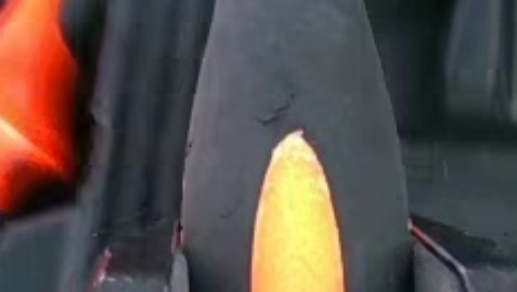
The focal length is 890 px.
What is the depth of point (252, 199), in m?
0.082
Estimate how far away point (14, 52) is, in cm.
11.7
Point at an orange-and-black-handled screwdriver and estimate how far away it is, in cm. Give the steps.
Pixel: (297, 226)
Edges: (191, 145), (398, 142)
Span in the image = √((398 - 191)² + (145 - 142)²) = 207 px
Actual span ≈ 2.0 cm
Distance = focal length × actual span / span in the image = 890 × 2.0 / 207 = 8.6 cm
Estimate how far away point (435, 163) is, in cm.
12.3
